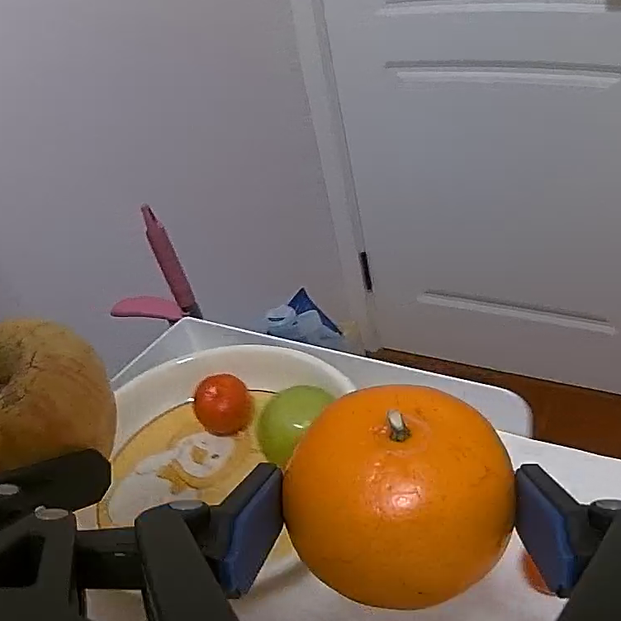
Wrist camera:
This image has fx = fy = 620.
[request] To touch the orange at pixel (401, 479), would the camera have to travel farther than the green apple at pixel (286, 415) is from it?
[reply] no
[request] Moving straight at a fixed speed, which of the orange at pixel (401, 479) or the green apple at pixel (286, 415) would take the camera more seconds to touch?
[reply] the green apple
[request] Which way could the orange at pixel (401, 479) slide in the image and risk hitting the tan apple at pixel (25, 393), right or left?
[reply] left
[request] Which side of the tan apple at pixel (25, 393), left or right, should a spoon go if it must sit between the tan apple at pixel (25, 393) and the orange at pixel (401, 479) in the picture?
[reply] right
